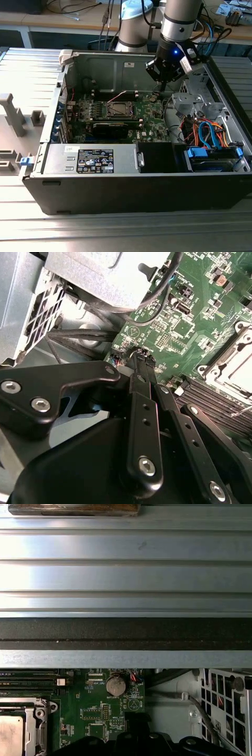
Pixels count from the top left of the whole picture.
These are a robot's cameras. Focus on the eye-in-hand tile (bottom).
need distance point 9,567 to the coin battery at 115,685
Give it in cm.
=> My estimate is 19.7 cm.
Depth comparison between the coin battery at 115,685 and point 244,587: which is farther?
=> My answer is point 244,587.
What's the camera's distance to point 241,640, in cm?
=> Close to 7.7 cm.
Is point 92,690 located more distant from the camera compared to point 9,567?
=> nope
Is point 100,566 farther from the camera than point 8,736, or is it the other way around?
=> Probably point 100,566.
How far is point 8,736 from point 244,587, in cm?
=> It comes to 31.7 cm.
